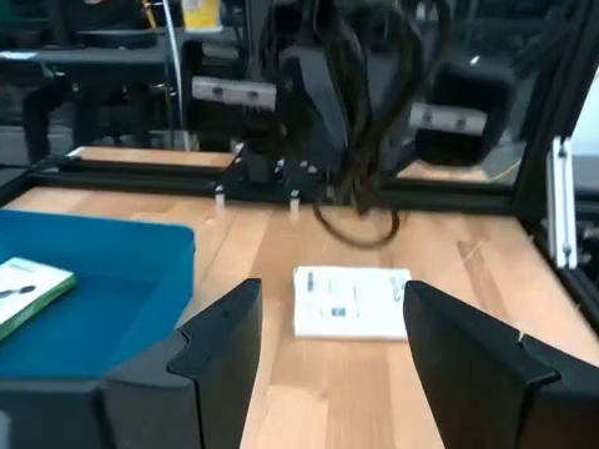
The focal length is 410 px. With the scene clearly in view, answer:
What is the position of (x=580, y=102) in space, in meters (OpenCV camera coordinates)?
(0.321, -0.139, 0.469)

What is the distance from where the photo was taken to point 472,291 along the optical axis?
0.42 metres

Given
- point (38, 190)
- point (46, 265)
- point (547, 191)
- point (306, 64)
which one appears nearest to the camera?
point (306, 64)

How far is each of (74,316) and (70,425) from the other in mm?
395

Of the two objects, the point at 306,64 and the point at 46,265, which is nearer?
the point at 306,64

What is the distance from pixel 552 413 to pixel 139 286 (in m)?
0.41

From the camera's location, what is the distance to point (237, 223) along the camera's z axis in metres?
0.53

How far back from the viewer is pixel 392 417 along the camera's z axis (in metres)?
0.29

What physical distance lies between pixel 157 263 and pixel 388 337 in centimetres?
23.6

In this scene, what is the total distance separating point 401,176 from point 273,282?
0.30 metres

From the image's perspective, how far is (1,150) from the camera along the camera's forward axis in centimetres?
306.7

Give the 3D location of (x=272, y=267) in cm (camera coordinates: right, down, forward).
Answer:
(-3.0, 4.8, 44.9)

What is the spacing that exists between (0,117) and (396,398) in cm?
428.9

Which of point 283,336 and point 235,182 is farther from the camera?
point 235,182

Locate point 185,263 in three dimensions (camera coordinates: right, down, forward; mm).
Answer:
(-103, 36, 361)

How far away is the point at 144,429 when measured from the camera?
0.137 feet

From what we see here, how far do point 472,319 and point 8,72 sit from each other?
2.27 meters

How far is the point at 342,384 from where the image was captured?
0.32 metres

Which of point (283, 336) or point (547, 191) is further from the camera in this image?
point (547, 191)

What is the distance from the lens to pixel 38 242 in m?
0.42

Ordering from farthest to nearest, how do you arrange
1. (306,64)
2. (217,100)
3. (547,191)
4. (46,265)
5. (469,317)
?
(547,191), (46,265), (217,100), (306,64), (469,317)

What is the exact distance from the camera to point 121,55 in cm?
87.2

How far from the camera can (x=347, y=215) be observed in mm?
556
